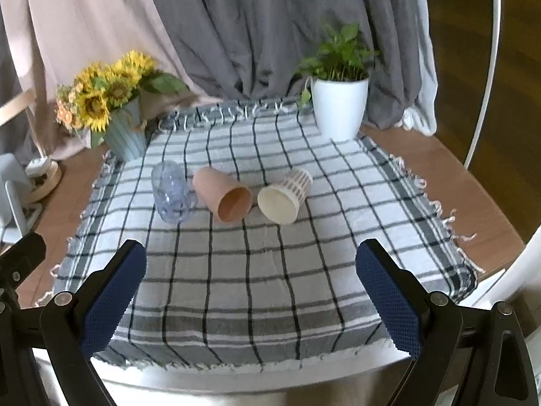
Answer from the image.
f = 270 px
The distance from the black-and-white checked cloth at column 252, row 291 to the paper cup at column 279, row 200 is 15 centimetres.
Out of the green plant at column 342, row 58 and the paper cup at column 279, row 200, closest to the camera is the paper cup.
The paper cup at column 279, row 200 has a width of 6 centimetres.
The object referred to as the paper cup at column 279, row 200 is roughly 10 centimetres long.
